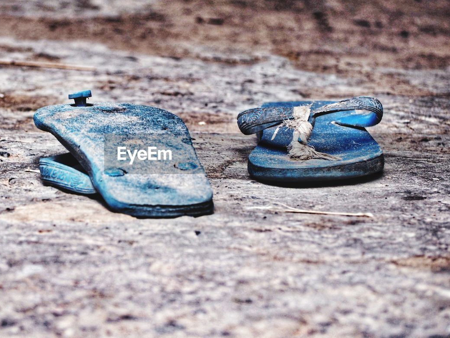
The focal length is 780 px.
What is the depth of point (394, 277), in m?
0.450
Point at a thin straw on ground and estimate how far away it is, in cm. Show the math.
Pixel: (315, 212)
Edge pixels: (246, 207), (373, 215)
Size in pixels = sqrt((373 - 246)**2 + (215 - 207)**2) = 127 px
True size ~ 8.7 cm
Distance from the camera = focal length * true size / size in pixels = 780 * 8.7 / 127 = 53.4 cm
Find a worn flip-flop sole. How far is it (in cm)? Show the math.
Pixel: (138, 176)
Edge pixels: (45, 107), (212, 207)
Size in pixels = sqrt((212 - 45)**2 + (207 - 107)**2) = 195 px
True size ~ 13.6 cm
Distance from the camera = focal length * true size / size in pixels = 780 * 13.6 / 195 = 54.4 cm
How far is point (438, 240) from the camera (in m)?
0.483
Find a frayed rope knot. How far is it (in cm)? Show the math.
Pixel: (302, 136)
Edge pixels: (293, 108), (310, 158)
Size in pixels = sqrt((310 - 293)**2 + (158 - 108)**2) = 53 px
True size ~ 4.1 cm
Distance from the camera = focal length * true size / size in pixels = 780 * 4.1 / 53 = 60.3 cm
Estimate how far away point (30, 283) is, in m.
0.446
